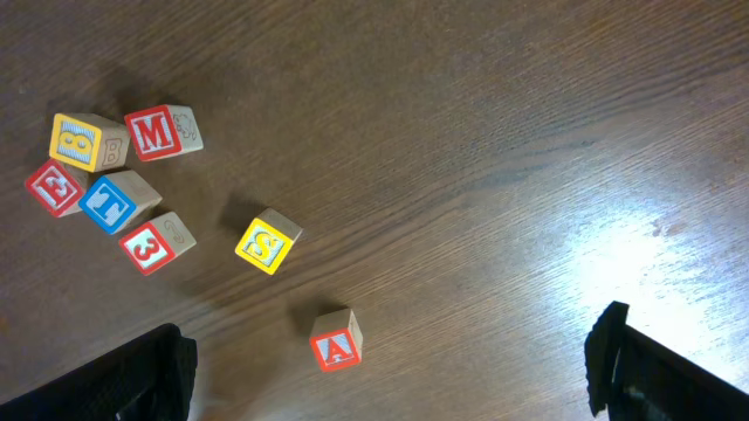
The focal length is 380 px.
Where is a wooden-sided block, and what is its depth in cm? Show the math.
Pixel: (336, 339)
Edge pixels: (328, 313), (344, 367)
Size in pixels = √((344 − 328)² + (367 − 313)²) = 56 px
Actual size ≈ 4.1 cm
Depth = focal length × actual size ÷ size in pixels = 380 × 4.1 ÷ 56 = 27.8 cm
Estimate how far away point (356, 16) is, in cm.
25.1
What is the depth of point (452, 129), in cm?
26.5
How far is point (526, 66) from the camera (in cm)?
25.4
